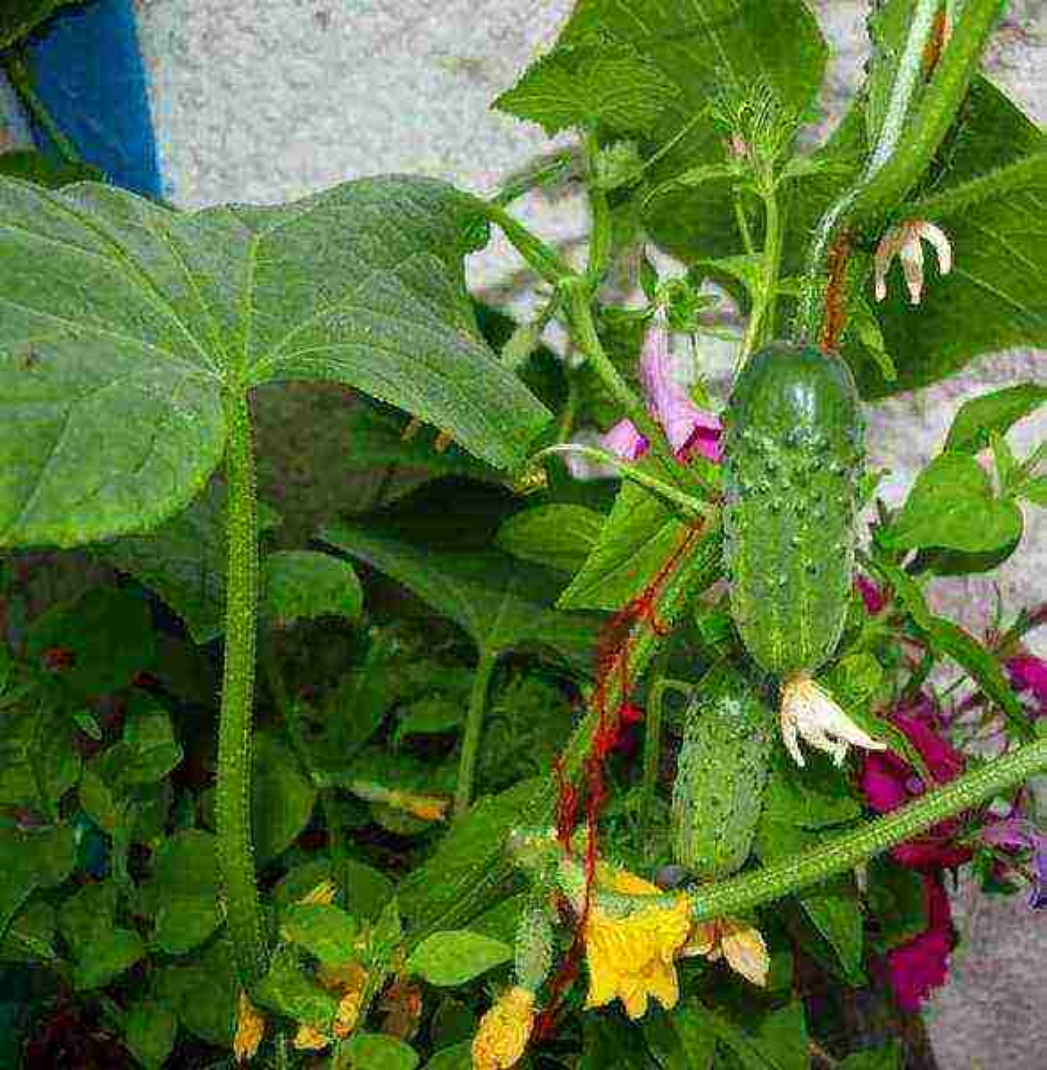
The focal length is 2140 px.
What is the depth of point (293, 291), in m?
0.592
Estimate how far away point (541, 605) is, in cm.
78.6
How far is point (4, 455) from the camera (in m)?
0.480
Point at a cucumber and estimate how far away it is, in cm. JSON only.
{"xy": [792, 503], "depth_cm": 53.1}
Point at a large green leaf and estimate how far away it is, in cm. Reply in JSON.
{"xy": [478, 592], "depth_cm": 78.4}
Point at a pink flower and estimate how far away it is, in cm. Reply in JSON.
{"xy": [908, 787], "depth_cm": 72.1}
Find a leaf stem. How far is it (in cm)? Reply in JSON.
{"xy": [238, 701], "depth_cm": 57.7}
